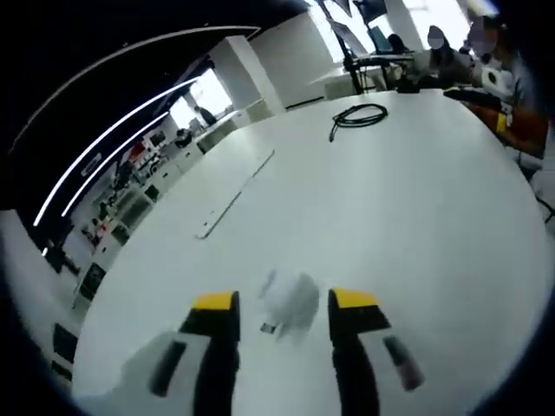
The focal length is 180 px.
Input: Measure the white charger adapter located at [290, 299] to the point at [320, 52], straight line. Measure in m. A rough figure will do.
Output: Approximately 5.03 meters.
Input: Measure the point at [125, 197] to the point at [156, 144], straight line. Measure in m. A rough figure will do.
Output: Approximately 3.89 meters.
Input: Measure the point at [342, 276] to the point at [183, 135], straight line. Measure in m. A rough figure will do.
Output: Approximately 3.50 meters.
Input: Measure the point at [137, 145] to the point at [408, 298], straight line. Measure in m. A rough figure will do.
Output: Approximately 7.17 meters.
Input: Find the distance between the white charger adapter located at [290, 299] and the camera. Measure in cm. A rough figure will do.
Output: Approximately 15 centimeters.
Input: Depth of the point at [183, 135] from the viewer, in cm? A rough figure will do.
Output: Approximately 281 centimeters.
